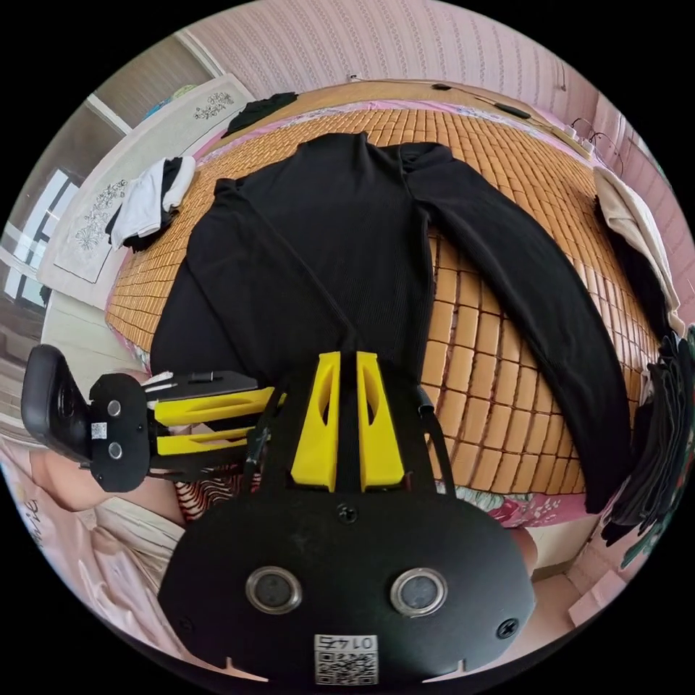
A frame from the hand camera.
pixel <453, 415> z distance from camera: 6 inches
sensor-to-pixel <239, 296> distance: 9 inches
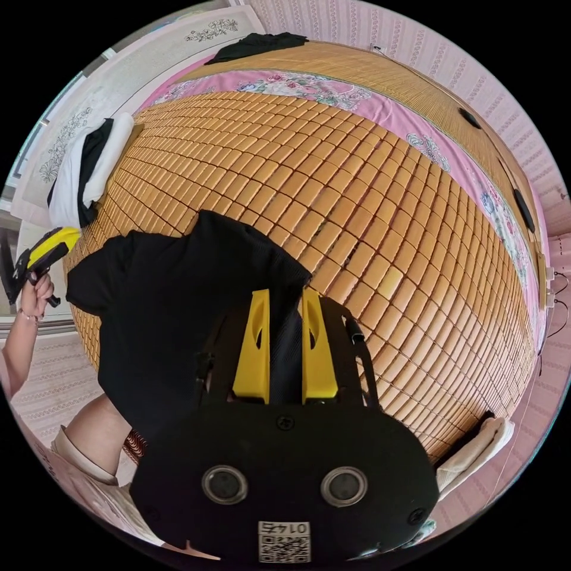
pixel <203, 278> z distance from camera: 7 inches
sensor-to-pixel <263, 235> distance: 7 inches
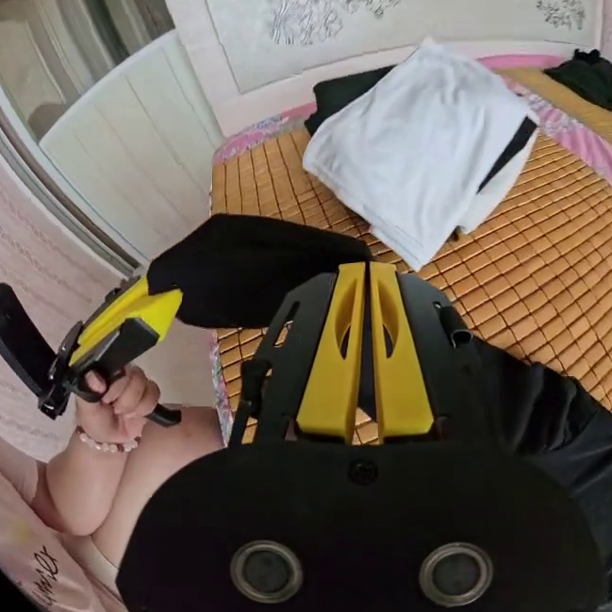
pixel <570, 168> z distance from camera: 11 inches
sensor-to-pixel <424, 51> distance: 9 inches
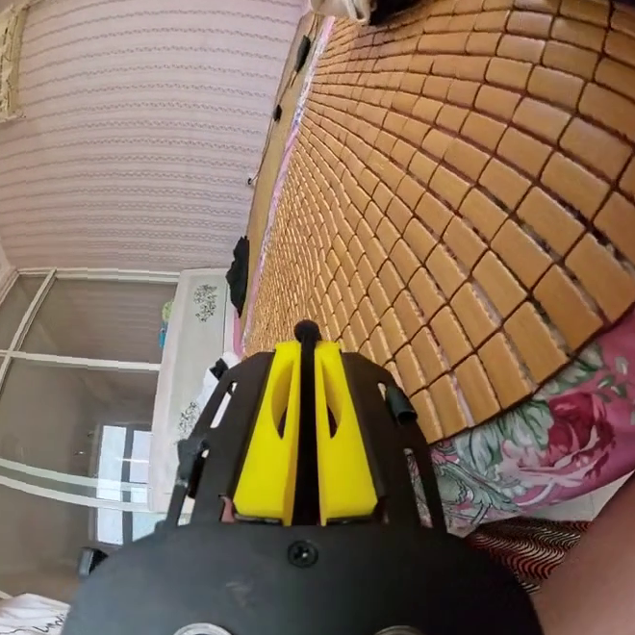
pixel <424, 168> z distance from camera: 8 inches
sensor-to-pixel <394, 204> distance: 9 inches
